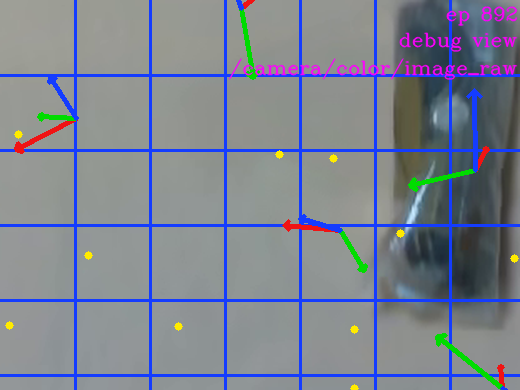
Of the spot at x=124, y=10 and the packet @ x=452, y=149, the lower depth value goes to the packet @ x=452, y=149.
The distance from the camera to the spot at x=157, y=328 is 0.363 meters.
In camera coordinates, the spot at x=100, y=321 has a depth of 0.366 meters.
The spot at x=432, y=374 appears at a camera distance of 0.348 meters.
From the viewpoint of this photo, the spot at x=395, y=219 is 0.349 meters away.
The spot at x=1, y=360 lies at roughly 0.361 meters from the camera.
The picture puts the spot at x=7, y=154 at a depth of 0.400 meters.
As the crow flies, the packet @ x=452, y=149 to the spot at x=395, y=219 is 0.031 meters.
